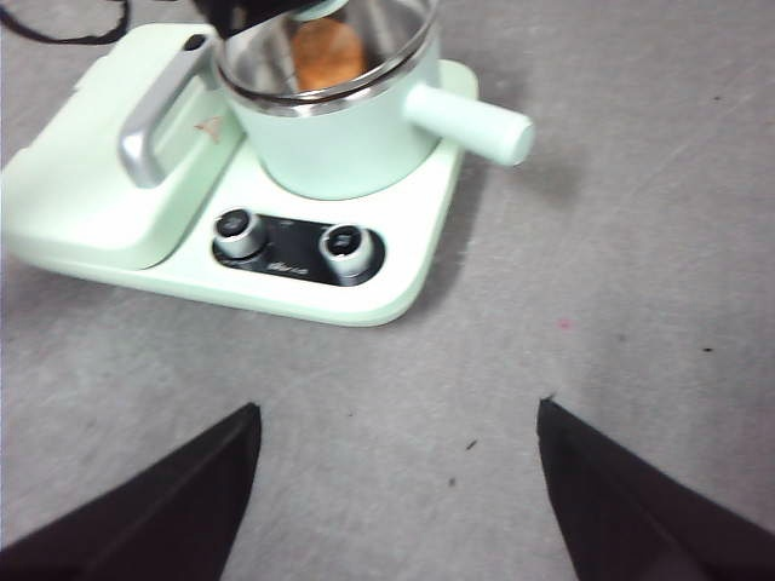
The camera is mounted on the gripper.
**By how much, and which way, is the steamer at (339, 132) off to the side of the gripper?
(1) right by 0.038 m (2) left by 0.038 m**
(2) left by 0.038 m

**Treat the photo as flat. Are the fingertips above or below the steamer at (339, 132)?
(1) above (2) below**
(2) below

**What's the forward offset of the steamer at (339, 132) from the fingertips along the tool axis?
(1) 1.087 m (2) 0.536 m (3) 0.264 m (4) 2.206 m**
(3) 0.264 m

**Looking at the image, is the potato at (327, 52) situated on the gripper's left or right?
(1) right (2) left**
(2) left

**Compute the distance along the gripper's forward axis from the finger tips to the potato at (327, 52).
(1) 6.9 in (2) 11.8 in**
(2) 11.8 in

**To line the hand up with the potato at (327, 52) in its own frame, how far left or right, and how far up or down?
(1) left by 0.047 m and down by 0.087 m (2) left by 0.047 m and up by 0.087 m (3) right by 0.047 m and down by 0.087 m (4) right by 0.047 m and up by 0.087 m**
(2) left by 0.047 m and up by 0.087 m

